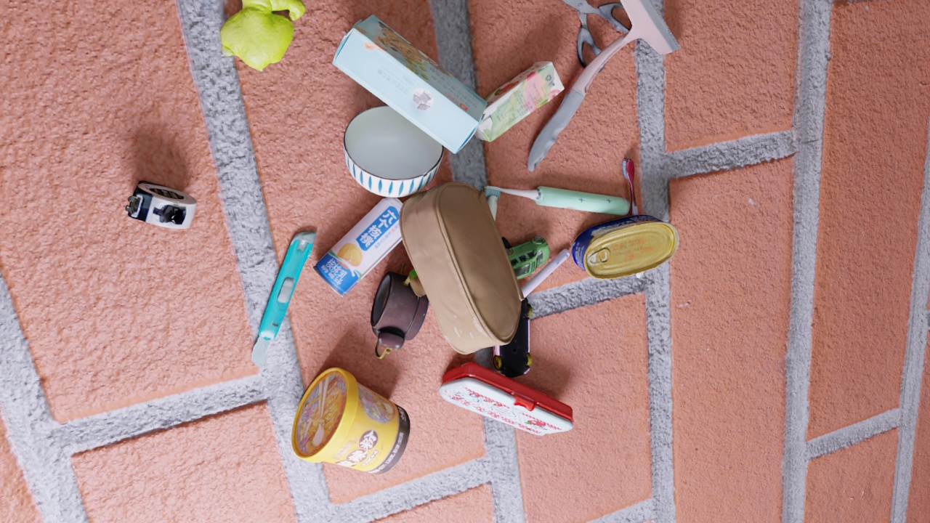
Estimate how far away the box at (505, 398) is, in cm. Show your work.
Endpoints: (443, 375), (573, 426)
Physical size: about 19.9 cm
Apparent size = sqrt((573 - 443)^2 + (426 - 375)^2) = 140 px
Focal length: about 670 px
Depth = focal length * physical size / apparent size = 670 * 19.9 / 140 = 95.2 cm
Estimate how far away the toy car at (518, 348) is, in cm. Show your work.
Endpoints: (524, 298), (523, 375)
Physical size: about 10.9 cm
Apparent size = sqrt((524 - 523)^2 + (375 - 298)^2) = 77 px
Depth = focal length * physical size / apparent size = 670 * 10.9 / 77 = 94.8 cm
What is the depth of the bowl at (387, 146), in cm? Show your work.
Endpoints: (347, 125), (427, 184)
Physical size: about 11.9 cm
Apparent size = sqrt((427 - 347)^2 + (184 - 125)^2) = 99 px
Depth = focal length * physical size / apparent size = 670 * 11.9 / 99 = 80.5 cm
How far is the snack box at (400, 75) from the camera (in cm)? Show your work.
Endpoints: (345, 34), (475, 131)
Physical size: about 18.6 cm
Apparent size = sqrt((475 - 345)^2 + (131 - 34)^2) = 162 px
Depth = focal length * physical size / apparent size = 670 * 18.6 / 162 = 76.9 cm
